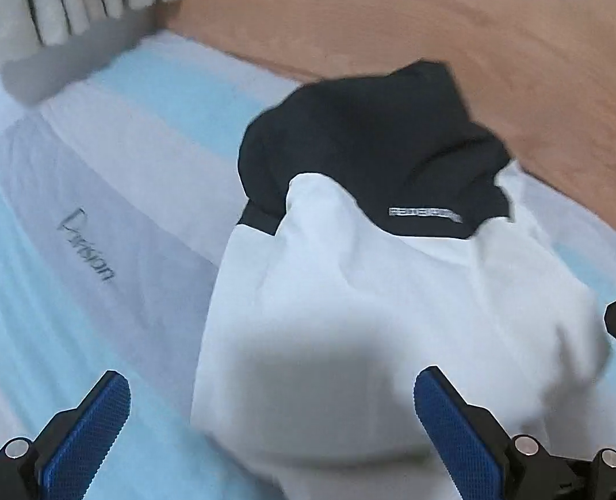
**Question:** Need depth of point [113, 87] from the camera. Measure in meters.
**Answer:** It's roughly 0.550 meters from the lens.

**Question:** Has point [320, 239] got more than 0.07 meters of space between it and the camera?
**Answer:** yep

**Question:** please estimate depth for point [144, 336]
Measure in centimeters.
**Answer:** About 28.6 centimeters.

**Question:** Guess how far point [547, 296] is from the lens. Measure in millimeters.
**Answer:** The depth is 191 millimeters.

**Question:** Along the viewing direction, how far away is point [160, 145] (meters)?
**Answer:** I'd estimate 0.461 meters.

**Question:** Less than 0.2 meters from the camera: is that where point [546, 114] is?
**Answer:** nope

